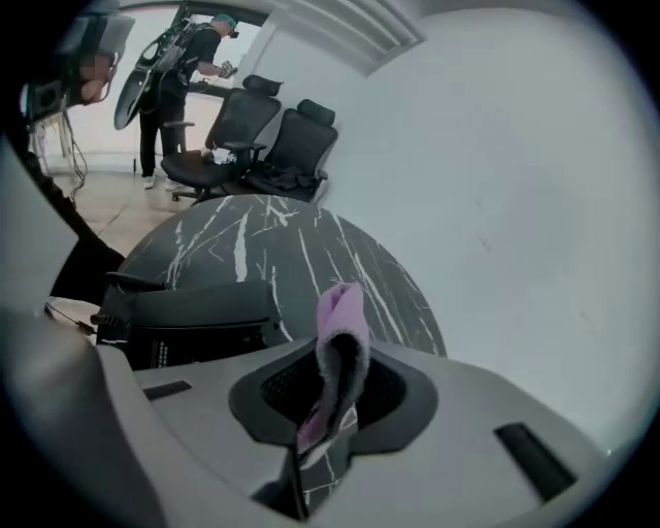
The distance from the camera to the black desk phone seen at (196, 316) comes out to 12 centimeters.
The depth at the spot at pixel (413, 329) is 38 centimeters.
Relative to the camera, the spot at pixel (397, 288) sits at a depth of 46 centimeters.
The spot at pixel (368, 298) has a depth from the camera of 37 centimeters.
